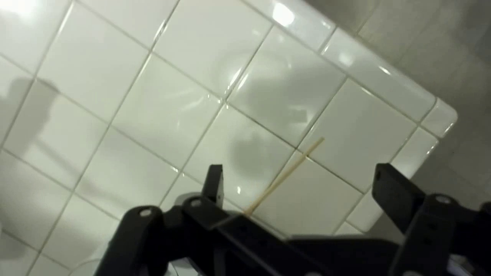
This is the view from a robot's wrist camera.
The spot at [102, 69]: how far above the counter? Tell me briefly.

The spot at [102, 69] is 0.0 centimeters above the counter.

